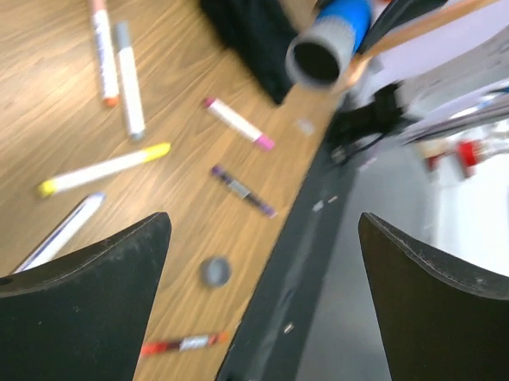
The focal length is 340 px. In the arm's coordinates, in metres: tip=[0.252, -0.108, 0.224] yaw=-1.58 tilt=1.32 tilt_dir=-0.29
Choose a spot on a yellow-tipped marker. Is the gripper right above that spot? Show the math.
Yellow-tipped marker: at (67, 181)
Where the gripper would land: (91, 254)
Error right in the image ~ -0.032 m
Error up in the image ~ 0.056 m
Image right, in the arm's axes = (cos(yaw), sin(yaw)) = (cos(-1.58), sin(-1.58)) = (-0.009, -1.000)
Image up, in the arm's axes = (-sin(yaw), cos(yaw)) = (1.000, -0.009)
Move = error right * image right + error up * image up = -0.032 * (-0.009, -1.000) + 0.056 * (1.000, -0.009) = (0.056, 0.031) m
Goal = tip + move = (0.252, -0.108) + (0.056, 0.031) = (0.308, -0.077) m
Distance to move = sqrt(0.056**2 + 0.031**2) = 0.064 m
Lined up (within 0.02 m)? 0.064 >= 0.02, so no
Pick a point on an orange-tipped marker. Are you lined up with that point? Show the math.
Orange-tipped marker: at (200, 341)
Where the gripper would land: (91, 254)
Error right in the image ~ 0.118 m
Error up in the image ~ -0.080 m
Image right, in the arm's axes = (cos(yaw), sin(yaw)) = (cos(-1.58), sin(-1.58)) = (-0.009, -1.000)
Image up, in the arm's axes = (-sin(yaw), cos(yaw)) = (1.000, -0.009)
Move = error right * image right + error up * image up = 0.118 * (-0.009, -1.000) + (-0.080) * (1.000, -0.009) = (-0.081, -0.117) m
Goal = tip + move = (0.252, -0.108) + (-0.081, -0.117) = (0.171, -0.225) m
Distance to move = sqrt((-0.081)**2 + (-0.117)**2) = 0.142 m
Lined up (within 0.02 m)? 0.142 >= 0.02, so no
